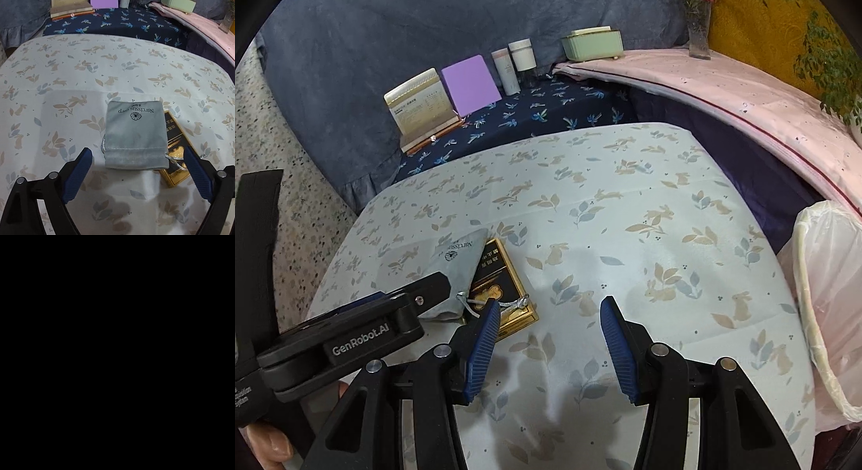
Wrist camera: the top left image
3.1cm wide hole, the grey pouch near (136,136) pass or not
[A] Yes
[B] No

B

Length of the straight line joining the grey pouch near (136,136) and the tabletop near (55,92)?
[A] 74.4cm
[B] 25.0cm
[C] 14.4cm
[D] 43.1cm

C

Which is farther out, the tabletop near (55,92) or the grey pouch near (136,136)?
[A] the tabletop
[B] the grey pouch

A

